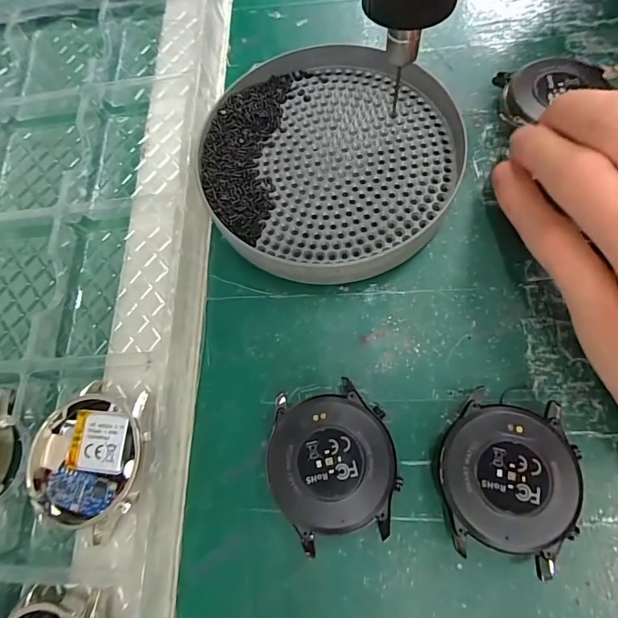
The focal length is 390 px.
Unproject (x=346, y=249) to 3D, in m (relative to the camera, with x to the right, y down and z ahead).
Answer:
(0.016, -0.025, 0.163)

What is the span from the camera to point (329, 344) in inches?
6.28

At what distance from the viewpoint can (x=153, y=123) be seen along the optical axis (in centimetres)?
20.4

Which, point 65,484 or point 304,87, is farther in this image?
point 304,87

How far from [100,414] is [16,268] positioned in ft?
0.32

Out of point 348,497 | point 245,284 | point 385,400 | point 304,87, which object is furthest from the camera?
point 304,87

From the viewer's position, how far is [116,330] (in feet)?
0.56

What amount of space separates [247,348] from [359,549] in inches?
3.30

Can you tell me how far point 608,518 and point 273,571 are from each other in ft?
0.37

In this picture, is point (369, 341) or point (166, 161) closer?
point (369, 341)

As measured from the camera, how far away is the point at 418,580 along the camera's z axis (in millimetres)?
129

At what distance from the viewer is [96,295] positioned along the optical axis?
0.18 meters

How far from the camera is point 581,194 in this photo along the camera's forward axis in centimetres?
12.2

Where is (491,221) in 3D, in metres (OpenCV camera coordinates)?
(0.079, -0.038, 0.169)

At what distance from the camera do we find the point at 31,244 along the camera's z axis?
19.2cm

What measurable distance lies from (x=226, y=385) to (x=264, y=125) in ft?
0.40

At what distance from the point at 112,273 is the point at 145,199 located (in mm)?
39

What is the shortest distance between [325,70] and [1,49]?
20.4 centimetres

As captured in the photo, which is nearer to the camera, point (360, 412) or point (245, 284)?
point (360, 412)

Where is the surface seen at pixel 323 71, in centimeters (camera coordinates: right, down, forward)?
(0.7, -11.8, 19.5)

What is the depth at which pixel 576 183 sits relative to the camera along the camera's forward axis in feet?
0.40

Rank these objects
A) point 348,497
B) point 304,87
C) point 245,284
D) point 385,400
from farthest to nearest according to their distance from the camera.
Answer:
point 304,87 → point 245,284 → point 385,400 → point 348,497

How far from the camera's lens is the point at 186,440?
6.01 inches
